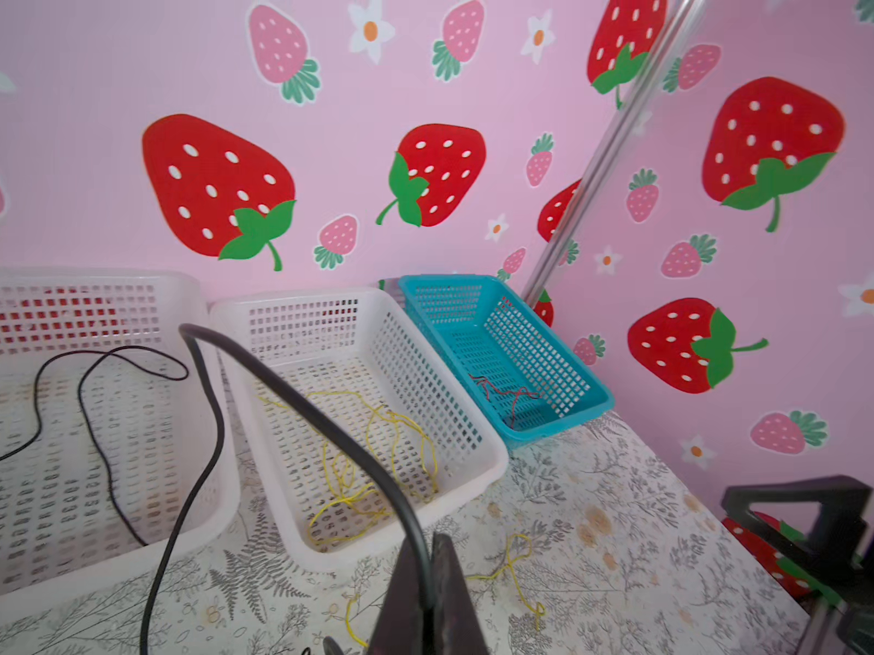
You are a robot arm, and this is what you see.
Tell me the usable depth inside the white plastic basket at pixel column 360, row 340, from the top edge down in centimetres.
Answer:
10.1
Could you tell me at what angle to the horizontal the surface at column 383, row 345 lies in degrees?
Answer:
76
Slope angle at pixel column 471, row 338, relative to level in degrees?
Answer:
3
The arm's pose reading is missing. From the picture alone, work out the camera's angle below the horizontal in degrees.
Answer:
34
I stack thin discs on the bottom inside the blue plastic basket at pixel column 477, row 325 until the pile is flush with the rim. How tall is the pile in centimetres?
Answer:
10.4
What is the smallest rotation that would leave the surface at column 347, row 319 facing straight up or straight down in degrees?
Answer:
75
